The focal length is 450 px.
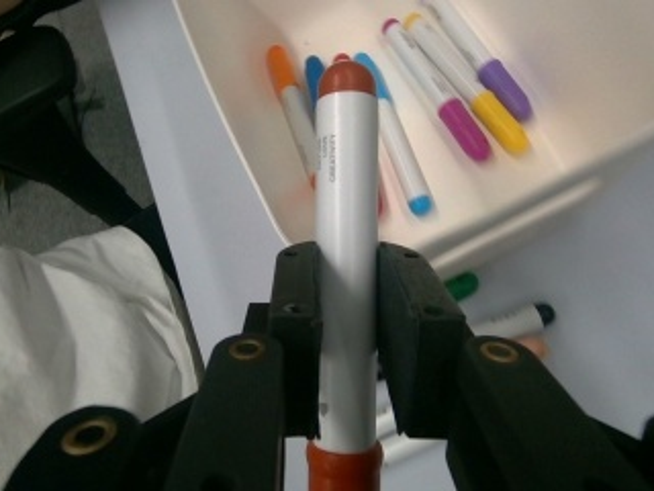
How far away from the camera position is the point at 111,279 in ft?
1.465

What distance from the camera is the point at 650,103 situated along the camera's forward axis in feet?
0.733

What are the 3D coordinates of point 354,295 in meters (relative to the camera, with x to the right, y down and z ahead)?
(0.006, 0.011, 0.096)

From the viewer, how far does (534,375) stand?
0.210 feet

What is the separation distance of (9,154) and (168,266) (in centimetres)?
21.9

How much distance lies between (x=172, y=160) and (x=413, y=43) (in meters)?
0.216

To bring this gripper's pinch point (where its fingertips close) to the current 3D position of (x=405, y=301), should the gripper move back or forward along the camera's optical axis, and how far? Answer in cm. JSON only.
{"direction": "back", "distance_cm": 3.3}

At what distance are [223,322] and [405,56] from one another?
237 millimetres

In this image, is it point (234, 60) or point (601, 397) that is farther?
point (234, 60)

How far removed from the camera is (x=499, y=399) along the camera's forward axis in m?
0.059

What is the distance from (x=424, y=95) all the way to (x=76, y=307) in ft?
1.181

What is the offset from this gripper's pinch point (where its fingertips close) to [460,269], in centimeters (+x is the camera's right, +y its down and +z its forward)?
(7.7, 0.7, 15.5)

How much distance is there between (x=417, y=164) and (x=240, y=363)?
0.265 m

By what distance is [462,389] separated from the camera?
68 millimetres

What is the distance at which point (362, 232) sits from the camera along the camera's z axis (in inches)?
3.91

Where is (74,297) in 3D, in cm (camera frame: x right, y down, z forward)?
(-24.2, 5.0, 41.1)

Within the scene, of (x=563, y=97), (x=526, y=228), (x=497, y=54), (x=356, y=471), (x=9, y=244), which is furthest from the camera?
(x=9, y=244)

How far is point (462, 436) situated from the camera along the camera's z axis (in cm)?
6.9

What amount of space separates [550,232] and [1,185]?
1.601 m

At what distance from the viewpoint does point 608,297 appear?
275 millimetres

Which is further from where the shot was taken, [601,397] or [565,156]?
[565,156]

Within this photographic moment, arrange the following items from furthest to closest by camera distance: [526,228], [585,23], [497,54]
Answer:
[497,54]
[585,23]
[526,228]

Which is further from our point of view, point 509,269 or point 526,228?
point 509,269

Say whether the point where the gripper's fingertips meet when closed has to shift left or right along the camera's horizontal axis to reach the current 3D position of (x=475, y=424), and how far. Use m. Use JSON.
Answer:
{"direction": "right", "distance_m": 0.019}

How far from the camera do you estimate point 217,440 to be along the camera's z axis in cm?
5.1

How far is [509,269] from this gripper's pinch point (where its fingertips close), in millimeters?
212

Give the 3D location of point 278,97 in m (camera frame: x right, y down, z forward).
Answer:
(-0.037, -0.114, 0.339)
